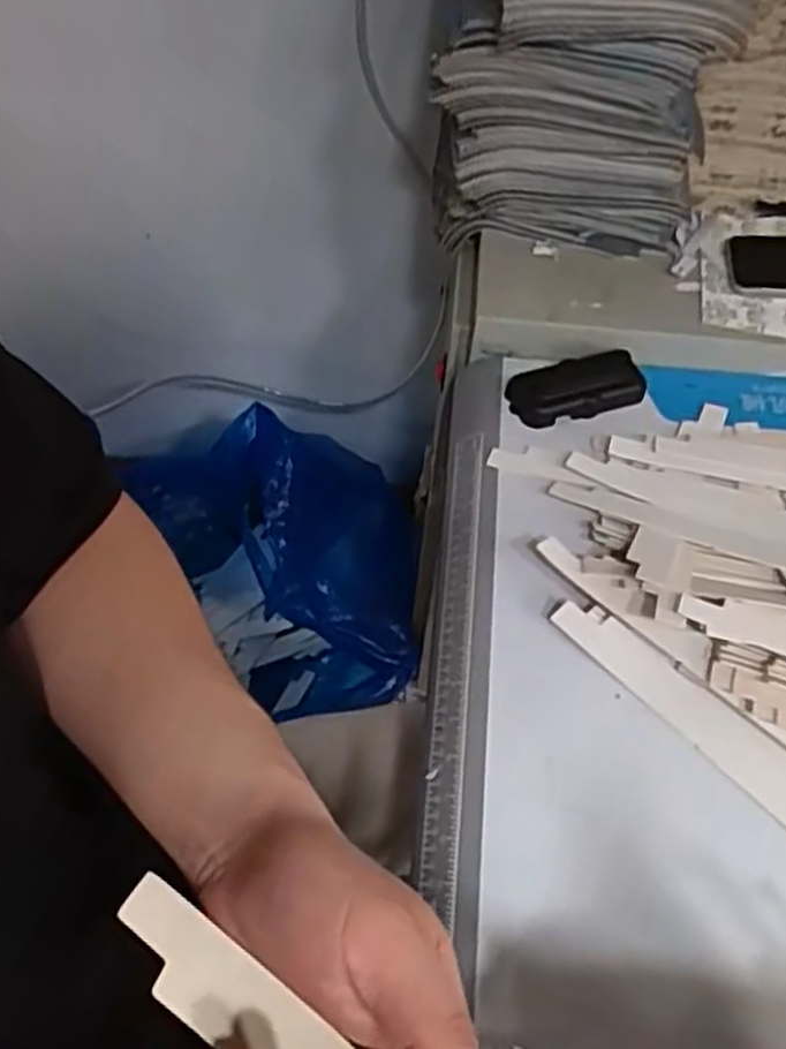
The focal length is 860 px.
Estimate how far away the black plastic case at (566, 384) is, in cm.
70.8
